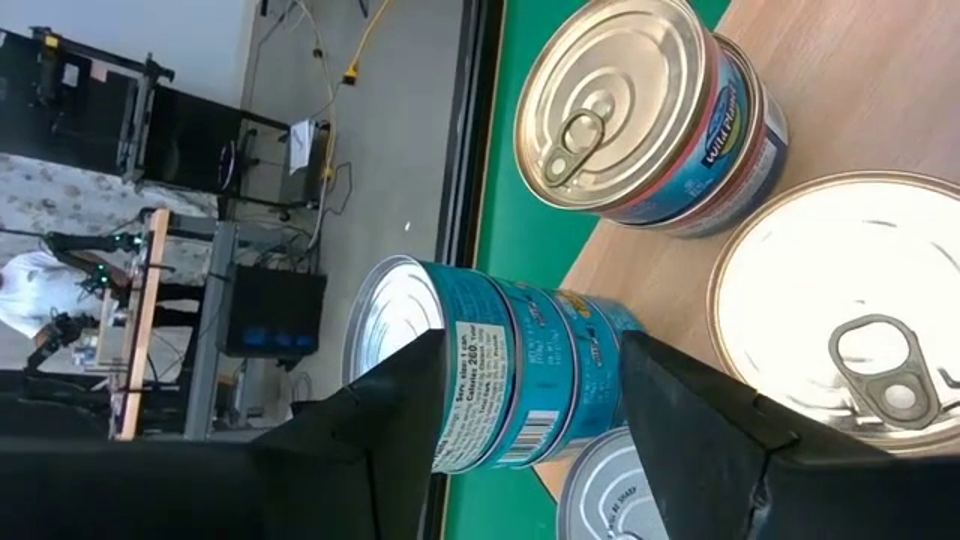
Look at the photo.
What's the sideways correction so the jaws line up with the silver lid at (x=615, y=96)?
Just about 1.4 inches right.
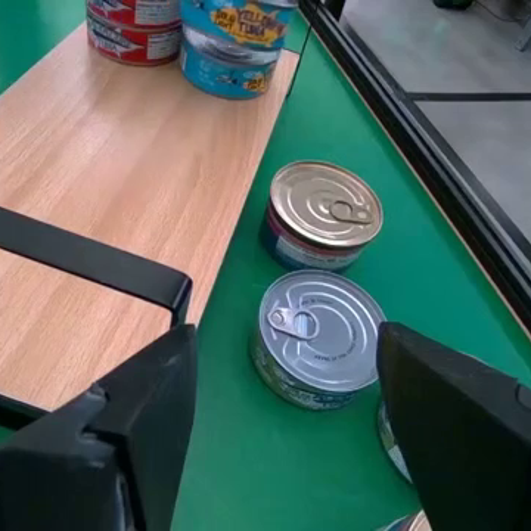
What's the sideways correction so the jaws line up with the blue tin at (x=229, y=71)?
Just about 0.7 inches left.
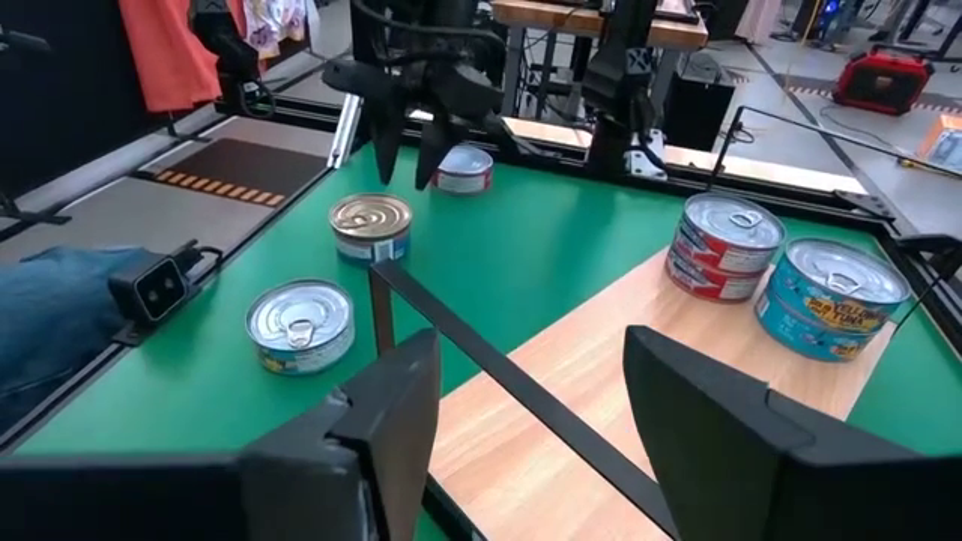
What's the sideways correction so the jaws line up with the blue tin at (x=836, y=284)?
Just about 10.1 inches right.
